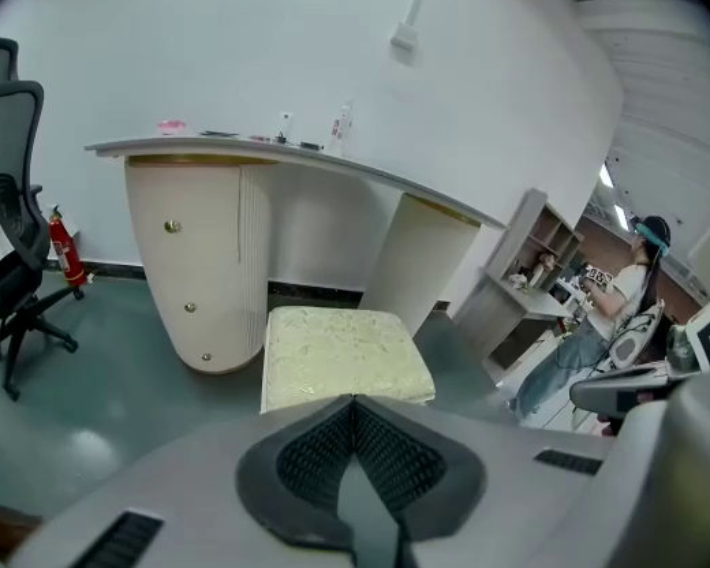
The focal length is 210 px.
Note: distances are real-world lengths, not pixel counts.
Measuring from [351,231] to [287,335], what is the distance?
690 millimetres

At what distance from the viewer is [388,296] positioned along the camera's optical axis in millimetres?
716

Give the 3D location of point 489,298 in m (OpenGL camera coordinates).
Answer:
(0.893, -0.086, -1.231)

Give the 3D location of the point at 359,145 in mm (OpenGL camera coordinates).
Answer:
(21, 554, -741)

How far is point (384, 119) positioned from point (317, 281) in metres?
0.82

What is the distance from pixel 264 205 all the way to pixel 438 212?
17.67 inches

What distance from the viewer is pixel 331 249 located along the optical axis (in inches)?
39.25

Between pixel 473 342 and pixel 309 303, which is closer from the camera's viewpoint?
pixel 309 303

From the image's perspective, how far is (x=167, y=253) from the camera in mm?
335

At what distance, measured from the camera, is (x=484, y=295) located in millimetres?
1280

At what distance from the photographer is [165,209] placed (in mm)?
287

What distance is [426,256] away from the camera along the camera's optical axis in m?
0.60

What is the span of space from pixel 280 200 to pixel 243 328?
54.8 cm

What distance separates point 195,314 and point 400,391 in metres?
0.52

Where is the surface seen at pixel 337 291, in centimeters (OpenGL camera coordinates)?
(-9.5, -4.1, -113.5)

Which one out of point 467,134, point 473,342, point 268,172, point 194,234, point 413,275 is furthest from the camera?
point 473,342

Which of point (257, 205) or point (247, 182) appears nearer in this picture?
point (247, 182)

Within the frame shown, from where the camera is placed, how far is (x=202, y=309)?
1.466 feet

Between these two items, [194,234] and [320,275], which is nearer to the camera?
[194,234]

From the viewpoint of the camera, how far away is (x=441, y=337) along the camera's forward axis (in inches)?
47.63

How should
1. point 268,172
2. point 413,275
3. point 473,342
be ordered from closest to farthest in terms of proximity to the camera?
point 268,172, point 413,275, point 473,342

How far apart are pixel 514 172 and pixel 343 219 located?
0.99 metres

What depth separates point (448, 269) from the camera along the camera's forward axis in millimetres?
631
